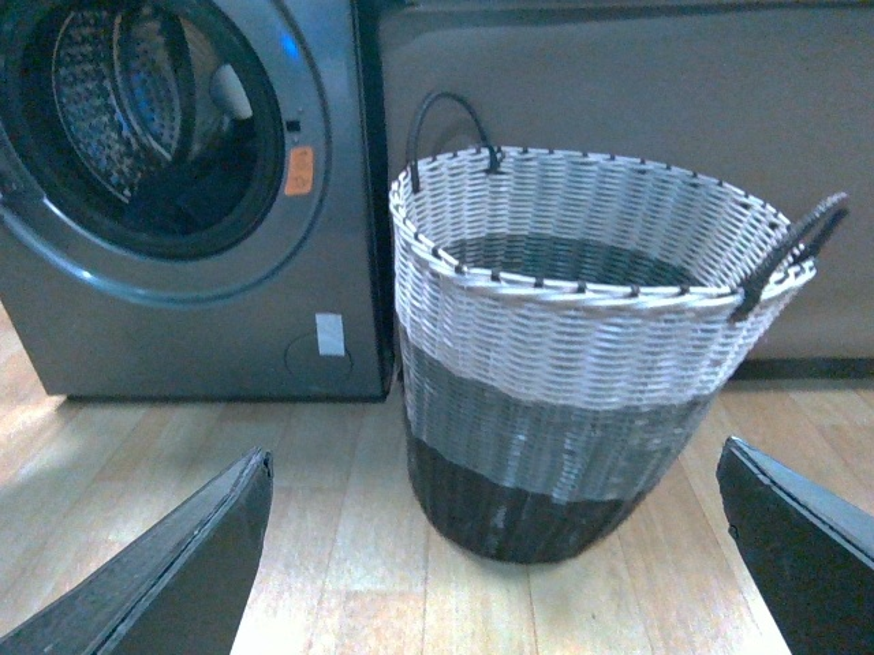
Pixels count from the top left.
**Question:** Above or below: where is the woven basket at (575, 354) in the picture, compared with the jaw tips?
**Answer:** above

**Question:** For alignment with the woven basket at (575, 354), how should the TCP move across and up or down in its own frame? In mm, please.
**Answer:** right 112, then down 184

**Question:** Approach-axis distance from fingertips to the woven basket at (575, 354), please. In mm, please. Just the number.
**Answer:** 329

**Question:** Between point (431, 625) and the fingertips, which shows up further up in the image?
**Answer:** the fingertips

